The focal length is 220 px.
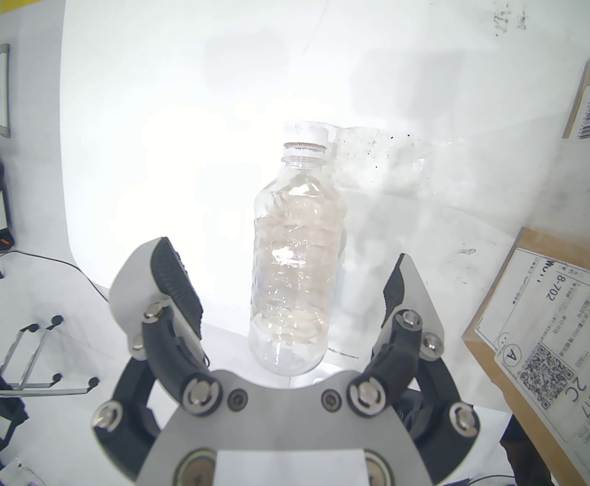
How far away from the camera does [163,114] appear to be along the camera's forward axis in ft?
0.650

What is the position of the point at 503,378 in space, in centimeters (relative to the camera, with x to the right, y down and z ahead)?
(14.4, 8.9, 13.4)

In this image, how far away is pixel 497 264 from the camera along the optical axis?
0.169m

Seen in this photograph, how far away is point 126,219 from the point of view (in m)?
0.239

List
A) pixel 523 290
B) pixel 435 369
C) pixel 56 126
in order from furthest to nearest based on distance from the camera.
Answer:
pixel 56 126 > pixel 523 290 > pixel 435 369

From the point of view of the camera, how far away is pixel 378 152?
168 millimetres

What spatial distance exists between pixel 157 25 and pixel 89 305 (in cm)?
156.1

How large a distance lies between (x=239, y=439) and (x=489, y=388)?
27.5 cm

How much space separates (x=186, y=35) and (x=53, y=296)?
1.842 m

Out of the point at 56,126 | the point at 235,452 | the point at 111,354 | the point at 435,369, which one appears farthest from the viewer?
the point at 111,354

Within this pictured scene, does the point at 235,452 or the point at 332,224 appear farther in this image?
the point at 332,224

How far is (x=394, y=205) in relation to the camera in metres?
0.175

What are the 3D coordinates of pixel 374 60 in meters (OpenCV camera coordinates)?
(0.063, -0.134, 0.152)

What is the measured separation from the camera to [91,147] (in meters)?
0.226

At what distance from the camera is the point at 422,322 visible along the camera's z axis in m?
0.088

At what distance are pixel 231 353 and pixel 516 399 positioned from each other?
110.9 cm

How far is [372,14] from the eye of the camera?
0.144 metres

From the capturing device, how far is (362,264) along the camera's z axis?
194 mm

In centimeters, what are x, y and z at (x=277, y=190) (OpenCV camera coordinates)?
(-0.6, -3.5, 14.1)

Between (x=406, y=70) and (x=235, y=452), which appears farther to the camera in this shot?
(x=406, y=70)

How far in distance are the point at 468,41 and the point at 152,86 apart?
0.257 metres

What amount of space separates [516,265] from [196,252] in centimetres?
27.7

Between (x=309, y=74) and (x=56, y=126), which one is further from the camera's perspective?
(x=56, y=126)
